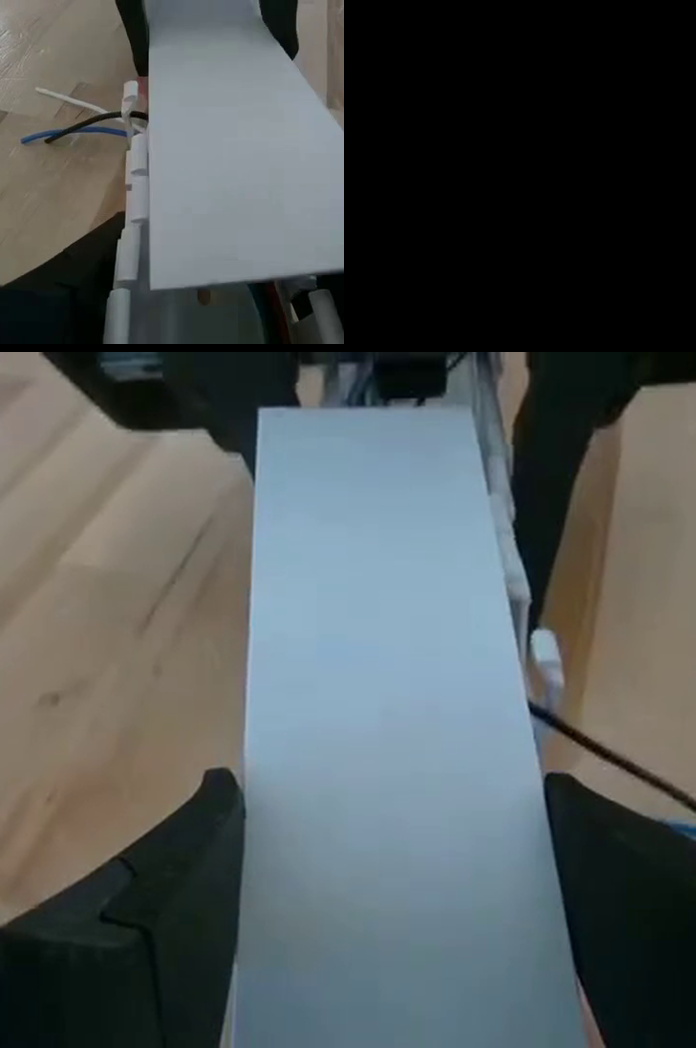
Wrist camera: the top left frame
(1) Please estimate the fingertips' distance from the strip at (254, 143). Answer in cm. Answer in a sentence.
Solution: From the fingertips, the distance to the strip at (254, 143) comes to 4cm.
